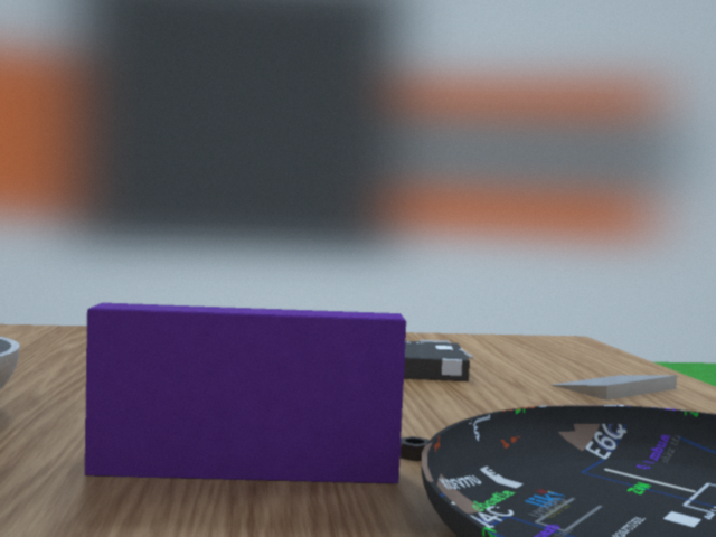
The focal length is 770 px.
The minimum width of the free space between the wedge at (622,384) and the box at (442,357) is 6.5 cm.
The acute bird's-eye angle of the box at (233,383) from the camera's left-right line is 3°.
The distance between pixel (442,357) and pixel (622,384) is 13.7 cm.
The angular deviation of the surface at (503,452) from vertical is 60°.
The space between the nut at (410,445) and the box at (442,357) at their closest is 18.4 cm.
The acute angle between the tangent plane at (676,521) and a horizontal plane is 0°.
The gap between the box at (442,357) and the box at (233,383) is 21.6 cm.
